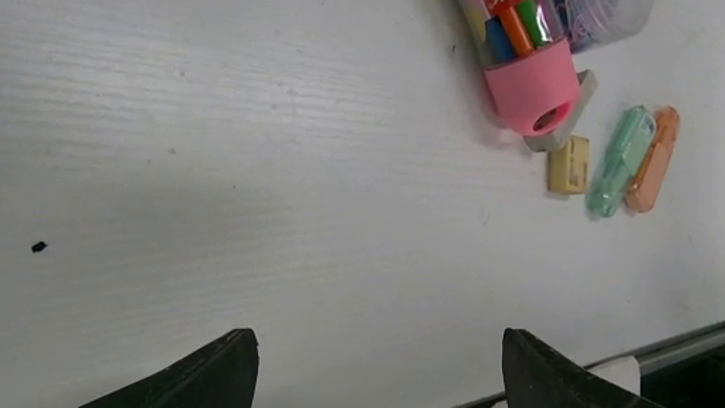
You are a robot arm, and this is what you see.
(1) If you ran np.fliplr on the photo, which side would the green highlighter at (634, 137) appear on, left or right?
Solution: Left
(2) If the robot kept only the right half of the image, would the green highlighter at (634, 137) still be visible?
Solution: Yes
